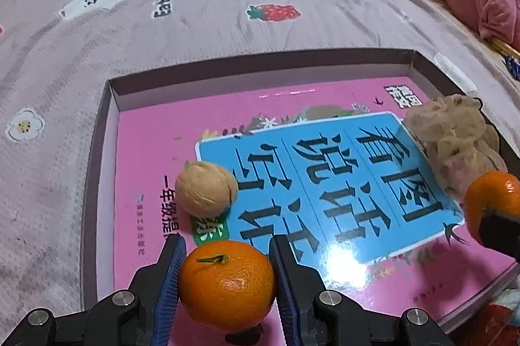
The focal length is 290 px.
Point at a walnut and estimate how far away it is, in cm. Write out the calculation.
Pixel: (207, 189)
Opposite edges: (181, 172), (228, 207)
Size in the image = √((228 − 181)² + (207 − 172)²) = 59 px
Actual size ≈ 3.1 cm
Distance = focal length × actual size ÷ size in the image = 290 × 3.1 ÷ 59 = 15.2 cm
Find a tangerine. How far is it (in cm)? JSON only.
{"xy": [228, 290], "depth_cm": 9.1}
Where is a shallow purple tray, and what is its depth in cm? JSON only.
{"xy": [99, 146], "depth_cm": 17.4}
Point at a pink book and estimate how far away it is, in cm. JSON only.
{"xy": [330, 174], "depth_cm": 18.1}
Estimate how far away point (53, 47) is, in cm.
28.3
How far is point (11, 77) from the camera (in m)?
0.250
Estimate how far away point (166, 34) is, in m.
0.301
